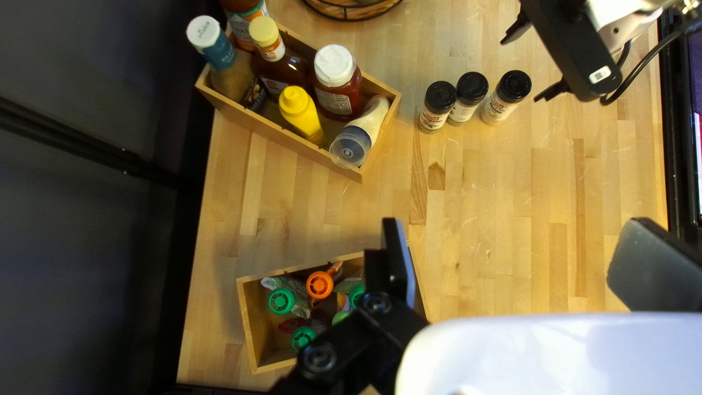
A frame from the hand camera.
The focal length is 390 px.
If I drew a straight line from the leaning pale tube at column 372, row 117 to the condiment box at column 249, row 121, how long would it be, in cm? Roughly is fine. Looks like 20 cm.
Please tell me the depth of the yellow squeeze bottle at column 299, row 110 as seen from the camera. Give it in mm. Looks like 523 mm.
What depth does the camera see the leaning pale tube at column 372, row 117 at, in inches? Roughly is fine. It's roughly 22 in from the lens.
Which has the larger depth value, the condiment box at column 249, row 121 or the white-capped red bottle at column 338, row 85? The condiment box lies farther out.
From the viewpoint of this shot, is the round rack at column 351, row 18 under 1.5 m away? Yes
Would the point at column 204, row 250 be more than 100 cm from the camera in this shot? No
